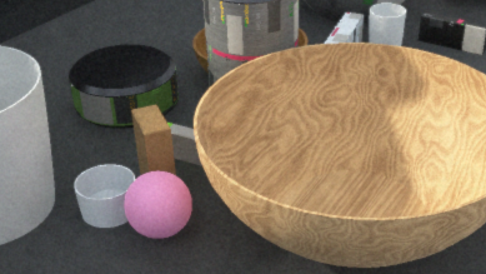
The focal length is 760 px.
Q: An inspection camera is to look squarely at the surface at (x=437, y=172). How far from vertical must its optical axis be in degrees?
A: about 42 degrees
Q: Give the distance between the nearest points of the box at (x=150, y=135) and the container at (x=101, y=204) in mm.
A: about 9 mm
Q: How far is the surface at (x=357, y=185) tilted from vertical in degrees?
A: about 90 degrees
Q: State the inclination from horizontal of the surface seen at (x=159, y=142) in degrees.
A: about 90 degrees
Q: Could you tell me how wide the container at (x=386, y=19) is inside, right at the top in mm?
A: about 30 mm
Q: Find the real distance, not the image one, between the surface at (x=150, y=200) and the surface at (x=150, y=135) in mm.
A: about 48 mm
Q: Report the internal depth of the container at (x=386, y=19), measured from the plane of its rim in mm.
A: about 31 mm
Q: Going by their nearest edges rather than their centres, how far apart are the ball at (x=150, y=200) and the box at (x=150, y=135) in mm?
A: about 7 mm
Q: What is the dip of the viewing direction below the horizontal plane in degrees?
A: about 32 degrees
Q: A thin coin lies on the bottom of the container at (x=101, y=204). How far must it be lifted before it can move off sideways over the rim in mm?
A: about 19 mm
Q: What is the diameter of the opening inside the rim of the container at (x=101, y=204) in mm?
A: about 38 mm
